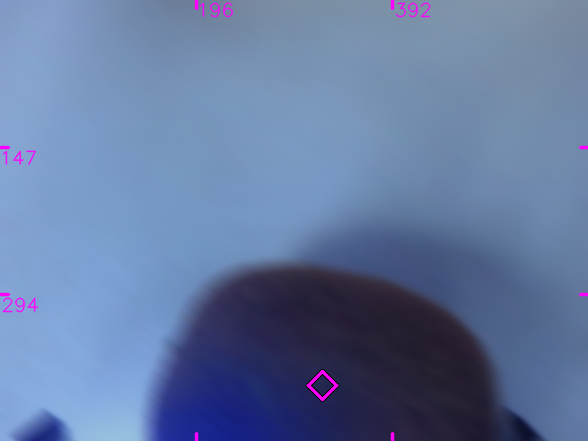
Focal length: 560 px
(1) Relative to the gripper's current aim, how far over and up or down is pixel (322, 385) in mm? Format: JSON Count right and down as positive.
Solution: {"right_mm": 6, "down_mm": -3}
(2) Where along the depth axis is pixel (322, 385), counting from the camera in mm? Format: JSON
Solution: {"result_mm": 99}
